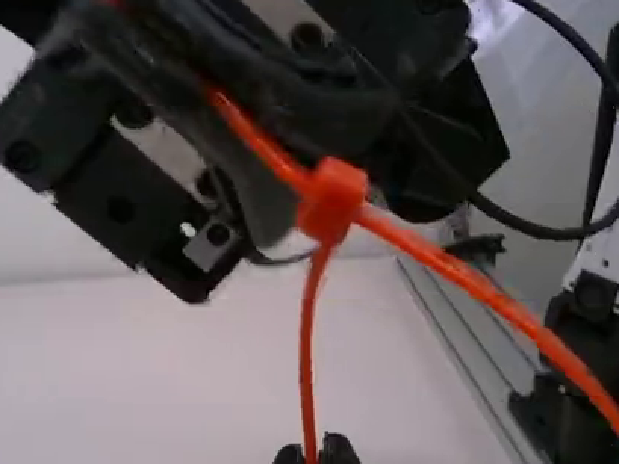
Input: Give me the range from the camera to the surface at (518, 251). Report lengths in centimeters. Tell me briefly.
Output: The surface at (518, 251) sits 102.0 centimeters from the camera.
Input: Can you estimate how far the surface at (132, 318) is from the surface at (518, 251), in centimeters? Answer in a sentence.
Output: The segment joining the surface at (518, 251) and the surface at (132, 318) has a length of 64.6 centimeters.
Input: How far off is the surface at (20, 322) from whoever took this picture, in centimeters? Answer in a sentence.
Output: The range from the camera to the surface at (20, 322) is 82.8 centimeters.
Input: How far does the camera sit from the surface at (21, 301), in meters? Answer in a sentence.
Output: From the lens, the surface at (21, 301) is about 0.892 meters away.
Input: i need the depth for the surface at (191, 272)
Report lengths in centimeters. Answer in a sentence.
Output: From where the picture was taken, the surface at (191, 272) is about 15.5 centimeters away.
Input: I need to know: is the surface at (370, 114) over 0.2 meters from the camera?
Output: no
